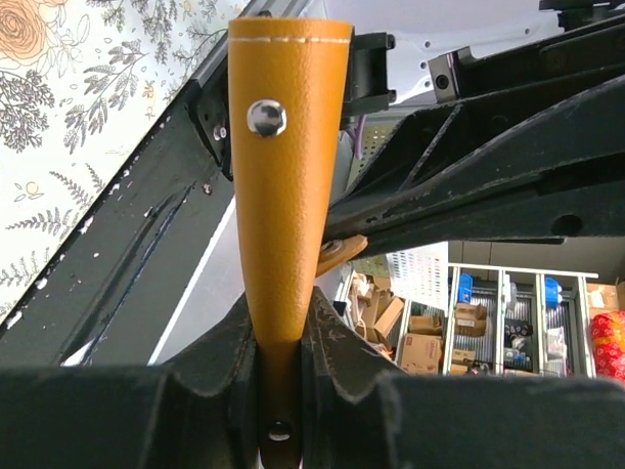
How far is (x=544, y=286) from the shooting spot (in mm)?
4165

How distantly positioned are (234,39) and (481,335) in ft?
14.308

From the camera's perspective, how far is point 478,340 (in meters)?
4.019

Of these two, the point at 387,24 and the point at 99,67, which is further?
the point at 387,24

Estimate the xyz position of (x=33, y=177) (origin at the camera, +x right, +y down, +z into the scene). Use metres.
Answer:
(-0.163, -0.033, 0.247)

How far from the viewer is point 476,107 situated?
163mm

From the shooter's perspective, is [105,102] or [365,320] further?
[365,320]

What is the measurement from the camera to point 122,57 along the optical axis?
1.012 feet

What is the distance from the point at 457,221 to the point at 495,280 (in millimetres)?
4651

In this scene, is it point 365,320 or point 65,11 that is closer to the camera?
point 65,11

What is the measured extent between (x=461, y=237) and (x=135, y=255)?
263 mm

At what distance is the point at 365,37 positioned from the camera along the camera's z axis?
37.4cm

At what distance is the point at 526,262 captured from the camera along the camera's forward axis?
449.9 cm

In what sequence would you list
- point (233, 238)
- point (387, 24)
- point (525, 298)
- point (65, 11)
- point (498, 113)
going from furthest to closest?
1. point (525, 298)
2. point (387, 24)
3. point (233, 238)
4. point (65, 11)
5. point (498, 113)

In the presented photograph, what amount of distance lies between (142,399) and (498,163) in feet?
0.408

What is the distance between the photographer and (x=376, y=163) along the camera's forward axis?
0.170 m

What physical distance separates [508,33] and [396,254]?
409 mm

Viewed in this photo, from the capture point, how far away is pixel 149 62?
334mm

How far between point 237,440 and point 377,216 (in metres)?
0.088

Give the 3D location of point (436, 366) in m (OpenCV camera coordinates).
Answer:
(1.054, 1.126, 3.800)

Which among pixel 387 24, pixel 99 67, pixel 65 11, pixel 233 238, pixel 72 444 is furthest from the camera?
pixel 387 24

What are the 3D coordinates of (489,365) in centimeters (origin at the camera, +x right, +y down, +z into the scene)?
(151.6, 112.2, 383.1)

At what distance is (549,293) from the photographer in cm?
413.9
